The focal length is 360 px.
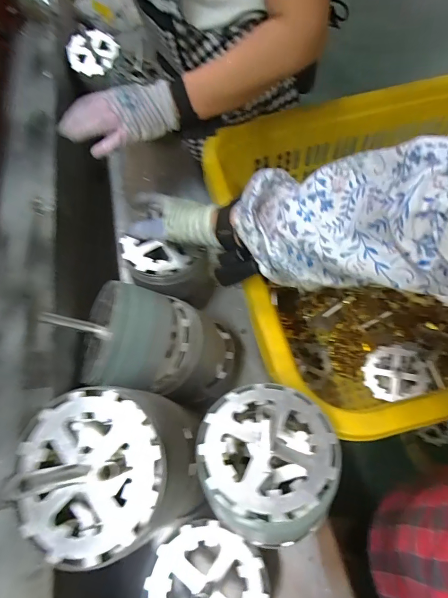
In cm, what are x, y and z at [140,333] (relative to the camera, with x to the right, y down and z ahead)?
(-10.1, 4.1, 42.8)

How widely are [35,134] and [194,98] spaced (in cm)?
32.6

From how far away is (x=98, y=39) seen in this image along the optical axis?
900 millimetres

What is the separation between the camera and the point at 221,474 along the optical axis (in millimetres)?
321

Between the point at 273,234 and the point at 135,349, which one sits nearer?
the point at 273,234

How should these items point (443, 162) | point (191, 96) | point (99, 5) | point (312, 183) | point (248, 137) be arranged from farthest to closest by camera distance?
point (99, 5) > point (248, 137) > point (191, 96) > point (312, 183) > point (443, 162)

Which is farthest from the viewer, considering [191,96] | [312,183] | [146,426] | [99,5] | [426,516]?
[99,5]

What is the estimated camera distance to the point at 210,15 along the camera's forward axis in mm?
575

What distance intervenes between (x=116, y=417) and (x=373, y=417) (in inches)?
10.86

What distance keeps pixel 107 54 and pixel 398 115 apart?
2.363ft

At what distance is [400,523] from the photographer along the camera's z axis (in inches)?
16.92

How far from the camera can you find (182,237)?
46.5 cm

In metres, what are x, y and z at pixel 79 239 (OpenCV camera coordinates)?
(-0.242, -0.099, 0.596)

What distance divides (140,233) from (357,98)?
1.758 feet

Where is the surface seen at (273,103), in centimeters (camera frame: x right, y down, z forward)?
(9.4, -36.9, 67.4)

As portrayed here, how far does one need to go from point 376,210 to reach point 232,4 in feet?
1.546

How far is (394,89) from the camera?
27.32 inches

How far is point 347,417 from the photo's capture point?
39.5 centimetres

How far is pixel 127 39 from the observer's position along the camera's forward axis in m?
1.269

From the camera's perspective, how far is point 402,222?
261mm

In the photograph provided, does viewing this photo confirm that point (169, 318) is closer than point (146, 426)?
No

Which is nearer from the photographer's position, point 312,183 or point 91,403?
point 91,403

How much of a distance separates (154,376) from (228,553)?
210 millimetres
